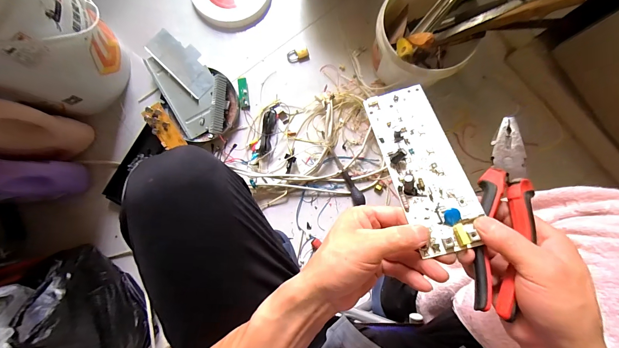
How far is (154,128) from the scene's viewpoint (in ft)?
2.293

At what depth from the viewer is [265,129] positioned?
739mm

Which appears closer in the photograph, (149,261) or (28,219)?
(149,261)

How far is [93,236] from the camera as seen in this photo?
2.604 ft

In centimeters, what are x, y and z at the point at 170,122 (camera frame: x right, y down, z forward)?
(-35.6, -13.2, 71.2)

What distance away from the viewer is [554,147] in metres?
0.770

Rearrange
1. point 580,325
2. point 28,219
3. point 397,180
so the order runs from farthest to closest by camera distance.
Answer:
point 28,219 → point 397,180 → point 580,325

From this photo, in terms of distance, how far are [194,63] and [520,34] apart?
0.871 meters

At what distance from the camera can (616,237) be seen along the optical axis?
0.310 meters

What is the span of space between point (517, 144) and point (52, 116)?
89.5 cm

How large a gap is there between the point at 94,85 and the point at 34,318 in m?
0.512

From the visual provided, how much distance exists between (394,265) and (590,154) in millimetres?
784

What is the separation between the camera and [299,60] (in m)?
0.766

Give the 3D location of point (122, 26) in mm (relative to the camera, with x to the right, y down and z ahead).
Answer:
(-486, -383, 719)

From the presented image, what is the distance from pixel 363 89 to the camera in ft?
2.452

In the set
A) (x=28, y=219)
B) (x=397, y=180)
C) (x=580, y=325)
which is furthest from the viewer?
(x=28, y=219)

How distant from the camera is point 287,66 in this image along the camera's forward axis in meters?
0.761

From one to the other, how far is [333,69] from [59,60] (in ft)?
2.006

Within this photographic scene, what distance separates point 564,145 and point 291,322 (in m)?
0.888

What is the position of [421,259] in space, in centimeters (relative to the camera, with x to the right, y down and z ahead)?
(10.6, 8.2, 26.3)

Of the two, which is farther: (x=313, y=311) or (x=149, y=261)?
(x=149, y=261)

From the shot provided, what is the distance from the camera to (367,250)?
0.804ft

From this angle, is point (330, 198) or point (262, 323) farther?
point (330, 198)
